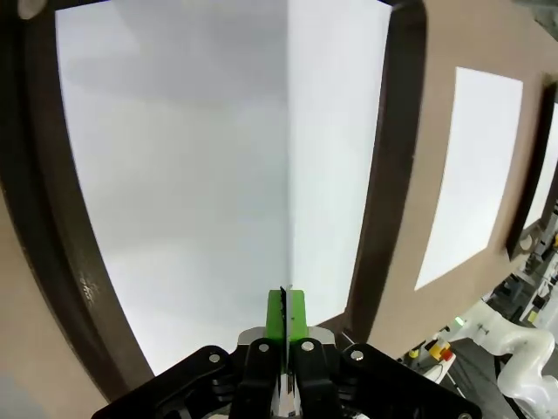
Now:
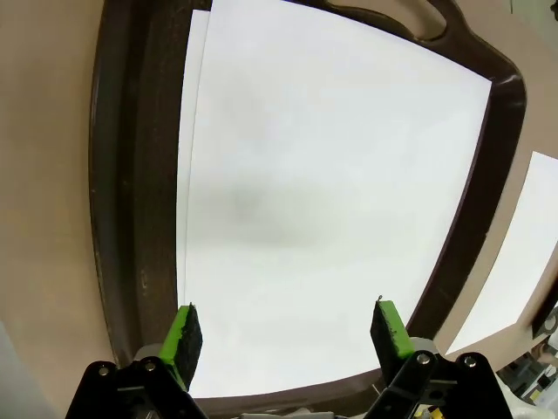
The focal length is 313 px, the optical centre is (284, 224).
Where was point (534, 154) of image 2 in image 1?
[459, 70]
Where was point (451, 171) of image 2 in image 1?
[358, 98]
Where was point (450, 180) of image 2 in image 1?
[360, 107]
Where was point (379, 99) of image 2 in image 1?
[254, 41]
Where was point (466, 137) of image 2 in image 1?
[368, 60]
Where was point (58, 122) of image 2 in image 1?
out of view
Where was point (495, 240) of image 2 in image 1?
[435, 164]
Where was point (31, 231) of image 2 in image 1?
out of view
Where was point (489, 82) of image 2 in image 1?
[383, 1]
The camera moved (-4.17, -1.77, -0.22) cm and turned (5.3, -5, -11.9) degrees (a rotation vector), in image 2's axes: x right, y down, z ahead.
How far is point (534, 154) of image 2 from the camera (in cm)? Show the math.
Same point in image 1: (459, 70)
Lens distortion: too large to triangulate
Depth by eye: about 26.2 cm
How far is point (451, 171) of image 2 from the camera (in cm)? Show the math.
Same point in image 1: (358, 98)
Lens distortion: too large to triangulate
Depth by eye: about 22.8 cm
